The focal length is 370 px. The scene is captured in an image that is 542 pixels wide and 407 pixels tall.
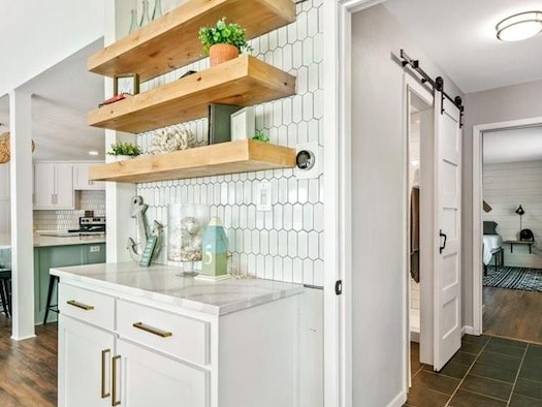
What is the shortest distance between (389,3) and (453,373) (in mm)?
2607

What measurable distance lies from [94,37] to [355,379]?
8.65 feet

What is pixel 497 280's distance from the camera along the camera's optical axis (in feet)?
21.9

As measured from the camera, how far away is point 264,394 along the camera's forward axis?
1.38 metres

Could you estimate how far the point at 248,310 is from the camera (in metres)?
1.32

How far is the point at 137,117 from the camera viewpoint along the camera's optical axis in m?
1.97

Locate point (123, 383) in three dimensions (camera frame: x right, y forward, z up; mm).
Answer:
(-613, 1548, -750)

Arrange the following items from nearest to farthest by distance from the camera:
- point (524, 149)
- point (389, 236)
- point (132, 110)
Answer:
point (132, 110) → point (389, 236) → point (524, 149)

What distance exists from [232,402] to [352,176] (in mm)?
1124

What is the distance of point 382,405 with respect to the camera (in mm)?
2070

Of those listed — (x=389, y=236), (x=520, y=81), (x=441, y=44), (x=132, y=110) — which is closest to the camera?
(x=132, y=110)

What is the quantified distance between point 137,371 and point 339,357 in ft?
2.65

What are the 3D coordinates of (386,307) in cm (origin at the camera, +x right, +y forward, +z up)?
(67, 214, -60)

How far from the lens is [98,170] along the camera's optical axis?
209 centimetres

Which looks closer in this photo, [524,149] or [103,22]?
[103,22]

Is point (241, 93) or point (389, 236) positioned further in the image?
point (389, 236)

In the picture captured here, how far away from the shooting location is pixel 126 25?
94.0 inches

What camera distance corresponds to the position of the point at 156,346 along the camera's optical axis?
4.59 feet

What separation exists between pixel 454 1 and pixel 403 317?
1.93 metres

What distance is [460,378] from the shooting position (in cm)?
268

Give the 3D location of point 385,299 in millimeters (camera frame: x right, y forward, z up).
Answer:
(662, 2129, -552)

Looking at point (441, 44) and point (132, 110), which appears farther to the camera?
point (441, 44)

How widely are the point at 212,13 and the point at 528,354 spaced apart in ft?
11.7
